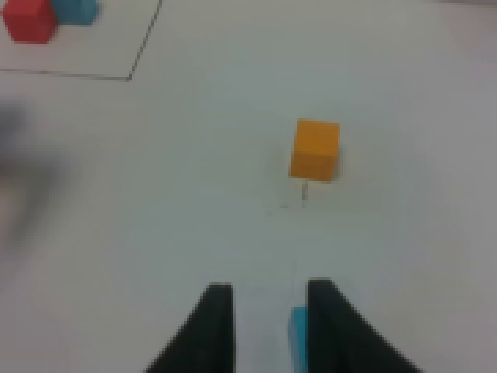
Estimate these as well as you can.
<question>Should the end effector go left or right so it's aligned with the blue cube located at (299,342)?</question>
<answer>right</answer>
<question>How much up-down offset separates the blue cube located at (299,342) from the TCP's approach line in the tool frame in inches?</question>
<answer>down 5.8</answer>
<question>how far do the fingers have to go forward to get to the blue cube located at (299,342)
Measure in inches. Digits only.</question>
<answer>6.4</answer>
